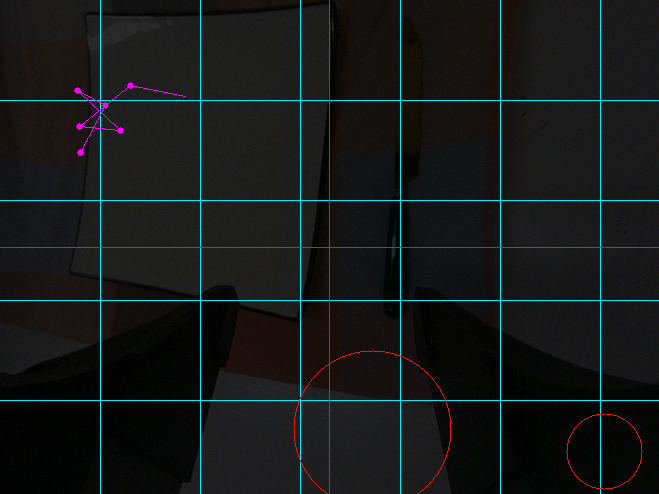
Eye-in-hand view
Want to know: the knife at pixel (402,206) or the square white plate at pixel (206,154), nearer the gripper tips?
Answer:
knife
